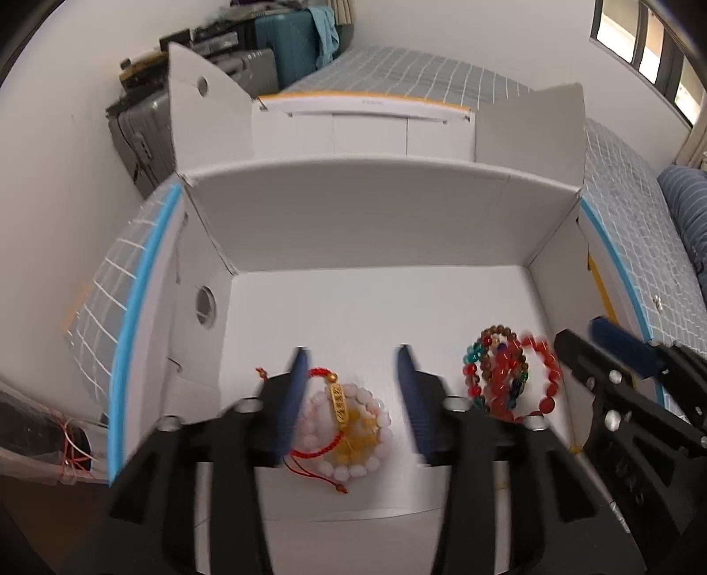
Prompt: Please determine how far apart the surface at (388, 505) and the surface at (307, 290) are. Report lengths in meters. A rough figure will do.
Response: 0.20 m

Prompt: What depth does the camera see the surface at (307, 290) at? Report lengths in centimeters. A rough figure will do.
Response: 24 cm

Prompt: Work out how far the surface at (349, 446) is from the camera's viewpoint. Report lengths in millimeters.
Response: 171 mm

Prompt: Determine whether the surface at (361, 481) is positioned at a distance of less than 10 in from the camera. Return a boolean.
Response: true

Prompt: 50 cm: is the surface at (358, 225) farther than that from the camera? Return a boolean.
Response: false

